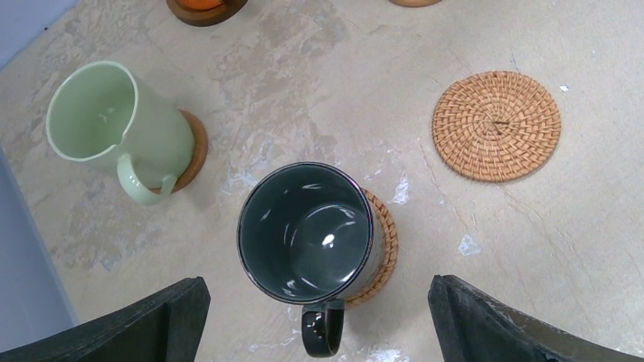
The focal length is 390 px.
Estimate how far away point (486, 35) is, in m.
0.339
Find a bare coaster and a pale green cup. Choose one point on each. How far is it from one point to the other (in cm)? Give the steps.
Bare coaster: pixel (496, 117), depth ≈ 31.8 cm
Pale green cup: pixel (104, 104), depth ≈ 34.4 cm
Difference across the image ≈ 33.9 cm
Depth difference = 34.4 - 31.8 = 2.6 cm
Straight-line distance = sqrt(difference across the image^2 + depth difference^2) = sqrt(33.9^2 + 2.6^2) = 34.0 cm
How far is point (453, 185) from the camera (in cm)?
31.9
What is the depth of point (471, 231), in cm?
30.9
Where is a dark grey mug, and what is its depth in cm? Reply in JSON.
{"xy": [309, 234], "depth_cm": 32.6}
